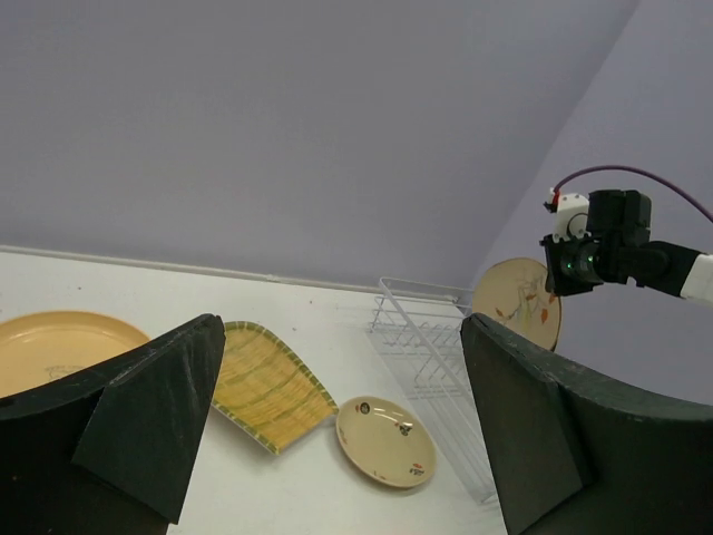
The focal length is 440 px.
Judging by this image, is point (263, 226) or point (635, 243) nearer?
point (635, 243)

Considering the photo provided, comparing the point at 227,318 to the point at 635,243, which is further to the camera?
the point at 227,318

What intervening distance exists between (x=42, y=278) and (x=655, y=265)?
2.658ft

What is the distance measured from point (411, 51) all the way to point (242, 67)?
0.292 metres

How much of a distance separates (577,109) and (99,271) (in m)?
1.012

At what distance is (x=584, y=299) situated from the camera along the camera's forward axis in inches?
35.99

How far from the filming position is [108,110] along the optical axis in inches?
24.13

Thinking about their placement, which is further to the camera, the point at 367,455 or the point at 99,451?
the point at 367,455

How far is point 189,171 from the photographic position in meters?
0.709

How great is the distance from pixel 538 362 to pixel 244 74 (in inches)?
26.92

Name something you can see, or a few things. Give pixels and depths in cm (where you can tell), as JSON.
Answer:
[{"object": "rack", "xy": [429, 334]}, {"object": "beige plate", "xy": [387, 440], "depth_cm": 61.5}, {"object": "grid plate", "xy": [265, 385], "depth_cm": 60.1}]

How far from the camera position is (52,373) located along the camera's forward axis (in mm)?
489

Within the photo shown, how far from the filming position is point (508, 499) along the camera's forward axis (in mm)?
109

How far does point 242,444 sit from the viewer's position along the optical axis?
1.699 ft

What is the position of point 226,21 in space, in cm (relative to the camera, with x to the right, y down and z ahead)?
(-18.8, -35.6, 61.0)

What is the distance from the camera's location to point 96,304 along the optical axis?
0.614 m

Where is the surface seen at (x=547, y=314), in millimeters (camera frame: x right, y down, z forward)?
(291, 63, 672)

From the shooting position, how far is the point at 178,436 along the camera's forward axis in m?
0.114
